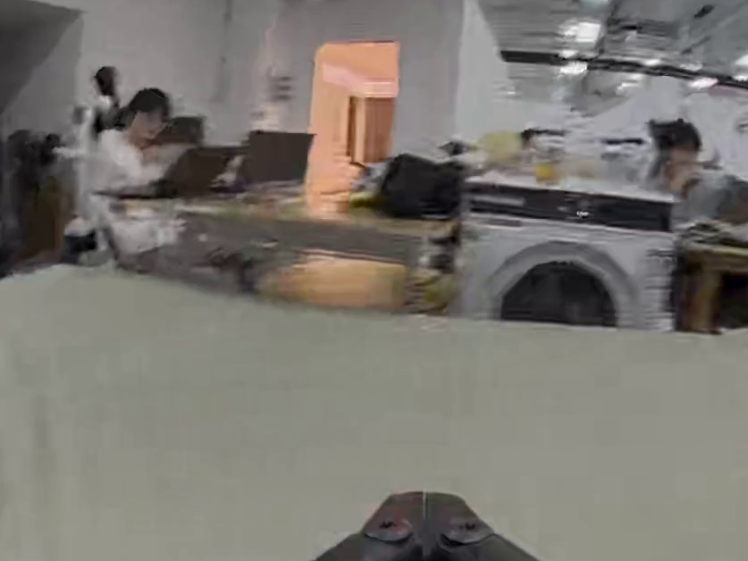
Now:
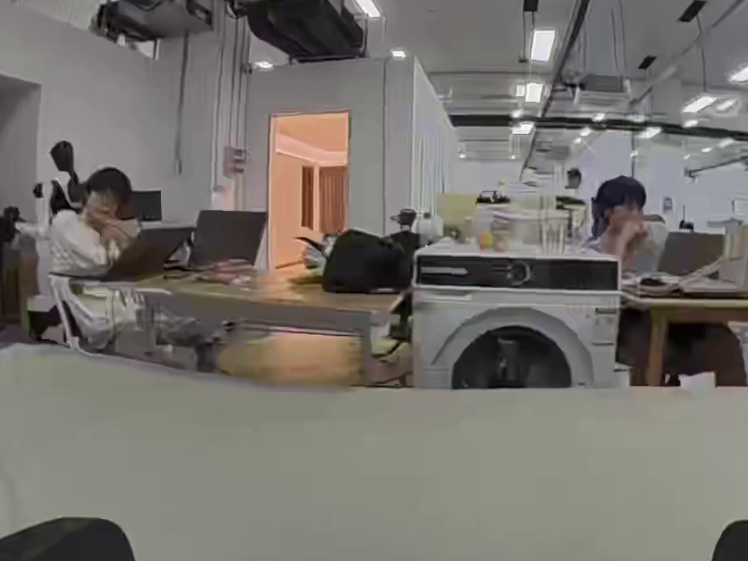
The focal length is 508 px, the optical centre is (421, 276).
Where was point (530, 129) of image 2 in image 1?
[581, 70]
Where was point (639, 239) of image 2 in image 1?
[691, 186]
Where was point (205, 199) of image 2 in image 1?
[249, 125]
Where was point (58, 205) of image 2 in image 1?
[100, 127]
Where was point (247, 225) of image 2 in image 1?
[295, 148]
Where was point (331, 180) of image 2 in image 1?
[377, 111]
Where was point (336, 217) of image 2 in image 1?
[381, 148]
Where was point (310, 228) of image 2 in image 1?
[353, 158]
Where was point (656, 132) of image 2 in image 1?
[709, 83]
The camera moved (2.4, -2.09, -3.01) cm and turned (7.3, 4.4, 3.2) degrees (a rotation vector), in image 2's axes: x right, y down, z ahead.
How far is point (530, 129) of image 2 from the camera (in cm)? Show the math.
Same point in image 1: (581, 70)
Lens distortion: too large to triangulate
Depth ~ 833.7 cm
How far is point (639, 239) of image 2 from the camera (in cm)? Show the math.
Same point in image 1: (691, 186)
Lens distortion: too large to triangulate
Depth ~ 220.8 cm
